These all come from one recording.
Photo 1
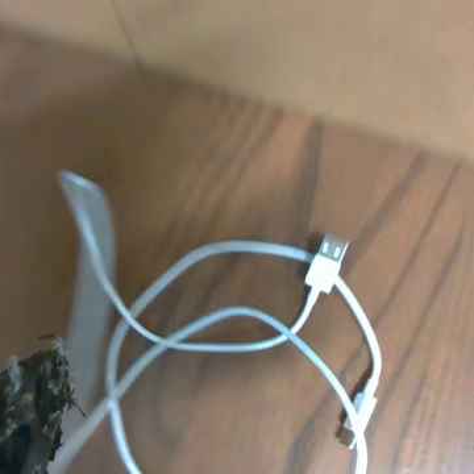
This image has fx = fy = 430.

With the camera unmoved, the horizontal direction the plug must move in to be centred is left.
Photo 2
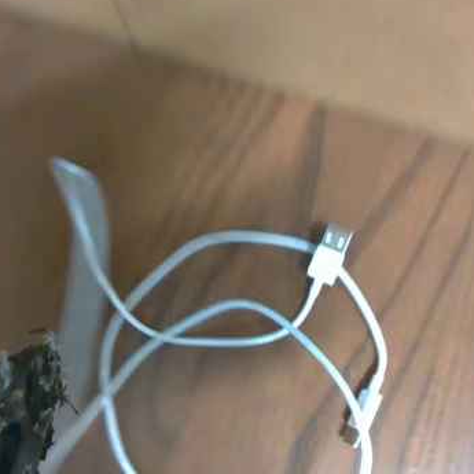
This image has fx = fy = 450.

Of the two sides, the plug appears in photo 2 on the right.
